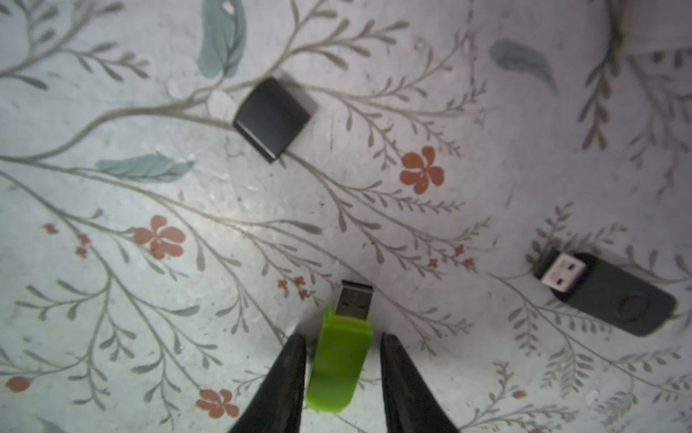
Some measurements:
How far must the arm move sideways so the gripper is aligned with the black swivel drive near (606, 292)?
A) right: 0.09 meters
B) left: 0.09 meters
Answer: A
Should the gripper go up or down in the onboard camera view so it's aimed squarely at the loose black cap?
A) up
B) down
Answer: A
How much do the fingers need to go left or right to get in line with the loose black cap? Measure in meters. Round it.
Answer: Left: 0.02 meters
Please report the distance between the lens and the loose black cap.
A) 0.06 meters
B) 0.04 meters
Answer: A
